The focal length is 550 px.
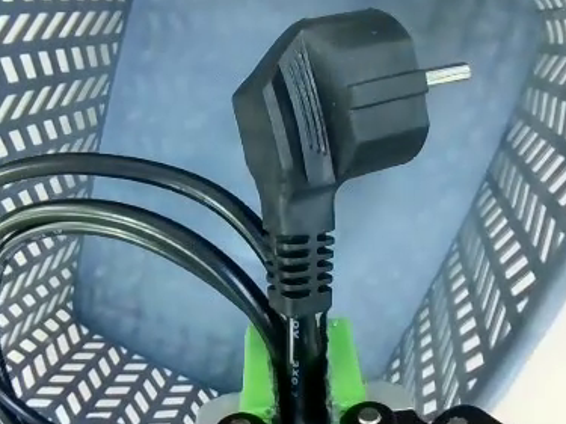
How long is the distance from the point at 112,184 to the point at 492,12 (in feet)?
0.749

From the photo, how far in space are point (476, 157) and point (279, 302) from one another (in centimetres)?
17.1

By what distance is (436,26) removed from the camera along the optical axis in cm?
24.5

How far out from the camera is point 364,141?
111 mm

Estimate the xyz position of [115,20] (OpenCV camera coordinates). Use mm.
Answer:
(-85, -100, 263)

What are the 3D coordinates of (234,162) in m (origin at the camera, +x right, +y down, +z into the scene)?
(-0.025, -0.027, 0.291)

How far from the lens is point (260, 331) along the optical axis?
0.136m

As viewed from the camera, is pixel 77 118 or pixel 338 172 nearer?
pixel 338 172

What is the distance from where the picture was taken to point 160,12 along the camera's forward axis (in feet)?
0.885

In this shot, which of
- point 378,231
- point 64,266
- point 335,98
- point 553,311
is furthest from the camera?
point 64,266

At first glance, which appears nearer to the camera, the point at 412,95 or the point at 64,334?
the point at 412,95

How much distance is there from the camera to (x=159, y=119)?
0.291 metres

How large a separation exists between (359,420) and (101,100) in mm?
235

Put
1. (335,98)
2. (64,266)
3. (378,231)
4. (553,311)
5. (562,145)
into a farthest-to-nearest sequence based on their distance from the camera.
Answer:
(64,266)
(378,231)
(562,145)
(553,311)
(335,98)

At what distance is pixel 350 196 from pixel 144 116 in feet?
0.394

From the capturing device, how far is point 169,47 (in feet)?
0.904

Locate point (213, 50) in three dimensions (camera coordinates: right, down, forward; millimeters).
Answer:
(-34, -83, 272)

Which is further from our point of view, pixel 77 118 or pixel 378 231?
pixel 378 231

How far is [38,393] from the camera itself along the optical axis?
28.7 centimetres

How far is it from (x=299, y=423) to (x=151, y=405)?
0.671 ft

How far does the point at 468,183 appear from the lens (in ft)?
0.875

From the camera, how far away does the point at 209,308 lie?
1.073 ft

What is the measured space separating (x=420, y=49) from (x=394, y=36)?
15.3 centimetres
